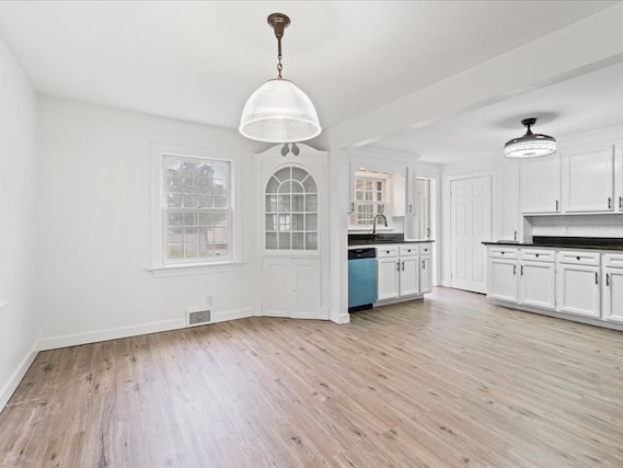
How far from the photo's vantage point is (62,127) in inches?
141

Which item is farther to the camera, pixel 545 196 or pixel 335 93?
pixel 545 196

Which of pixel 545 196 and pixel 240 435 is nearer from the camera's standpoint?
pixel 240 435

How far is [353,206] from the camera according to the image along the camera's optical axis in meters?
4.96

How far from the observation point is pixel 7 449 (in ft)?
6.51

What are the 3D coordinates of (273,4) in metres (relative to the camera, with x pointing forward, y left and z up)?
(2.00, 0.22, 1.33)

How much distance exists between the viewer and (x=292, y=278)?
15.1 ft

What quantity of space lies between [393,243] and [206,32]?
3777mm

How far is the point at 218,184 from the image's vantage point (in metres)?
4.50

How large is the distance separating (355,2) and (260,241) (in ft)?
10.5

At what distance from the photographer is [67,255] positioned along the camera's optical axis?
3.61m

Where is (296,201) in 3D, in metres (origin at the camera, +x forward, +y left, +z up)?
(4.63, 0.20, 0.45)

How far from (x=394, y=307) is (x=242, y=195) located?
2.78m

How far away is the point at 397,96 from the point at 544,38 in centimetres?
131

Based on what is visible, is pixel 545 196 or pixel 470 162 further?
pixel 470 162

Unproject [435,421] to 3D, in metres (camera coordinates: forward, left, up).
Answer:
(2.15, -0.79, -1.19)

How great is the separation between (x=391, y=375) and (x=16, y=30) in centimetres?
369

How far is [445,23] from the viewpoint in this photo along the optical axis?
7.03 feet

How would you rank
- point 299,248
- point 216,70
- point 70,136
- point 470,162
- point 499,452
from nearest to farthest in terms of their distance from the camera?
point 499,452, point 216,70, point 70,136, point 299,248, point 470,162

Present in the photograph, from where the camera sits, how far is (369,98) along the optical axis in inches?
133

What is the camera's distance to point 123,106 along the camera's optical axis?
3.75 metres

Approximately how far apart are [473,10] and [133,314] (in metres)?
4.20

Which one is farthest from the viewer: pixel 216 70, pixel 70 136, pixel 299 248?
pixel 299 248
